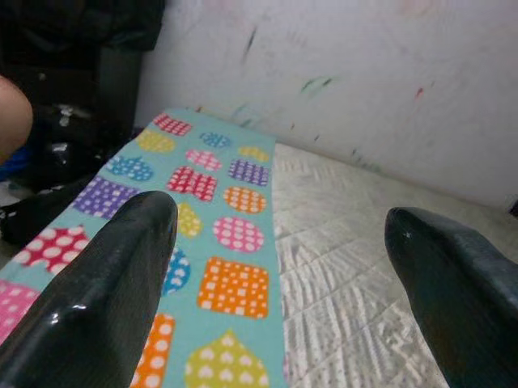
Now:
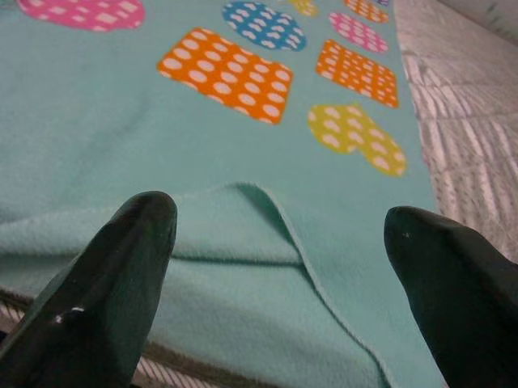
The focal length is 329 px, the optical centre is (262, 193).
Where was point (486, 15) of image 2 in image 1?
[352, 157]
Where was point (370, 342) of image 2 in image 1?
out of view
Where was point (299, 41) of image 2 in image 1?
[183, 274]
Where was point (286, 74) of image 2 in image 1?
[168, 326]
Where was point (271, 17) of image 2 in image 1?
hidden
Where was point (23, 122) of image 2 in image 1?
out of view
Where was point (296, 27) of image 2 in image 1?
[182, 257]
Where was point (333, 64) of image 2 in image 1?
[213, 287]
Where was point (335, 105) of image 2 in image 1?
[211, 343]
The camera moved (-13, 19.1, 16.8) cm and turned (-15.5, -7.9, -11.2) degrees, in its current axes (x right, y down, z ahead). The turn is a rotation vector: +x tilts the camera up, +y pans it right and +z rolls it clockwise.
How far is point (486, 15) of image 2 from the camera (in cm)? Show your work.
Match in image 1: (352, 157)
Lens distortion: small
With the camera's turn undone = (352, 157) rotated by (15.5, 7.9, 11.2) degrees = (426, 84)
Parallax in y = 84 − 15 = 69 px
Pixels from centre = 84 − 193 = -109 px
Depth = (focal length × move down − pixels from centre × move ahead) / parallax = (329 × 19.1 − (-109) × 16.8) / 69 = (6283.9 − (-1831.2)) / 69 = 8115.1 / 69 = 117.6 cm
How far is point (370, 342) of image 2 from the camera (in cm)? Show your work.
Match in image 1: out of view, so can't triangulate
Depth by eye ≈ 21.7 cm
